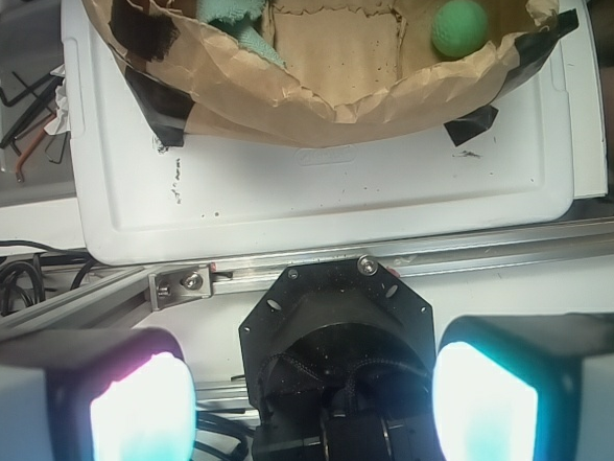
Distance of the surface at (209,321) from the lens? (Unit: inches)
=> 11.1 inches.
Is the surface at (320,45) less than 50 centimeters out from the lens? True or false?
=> True.
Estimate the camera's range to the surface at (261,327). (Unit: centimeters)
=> 25.7 centimeters.
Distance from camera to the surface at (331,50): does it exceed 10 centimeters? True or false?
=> True.
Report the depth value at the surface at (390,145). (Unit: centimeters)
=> 27.8 centimeters.
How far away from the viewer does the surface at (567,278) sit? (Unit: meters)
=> 0.295 meters.
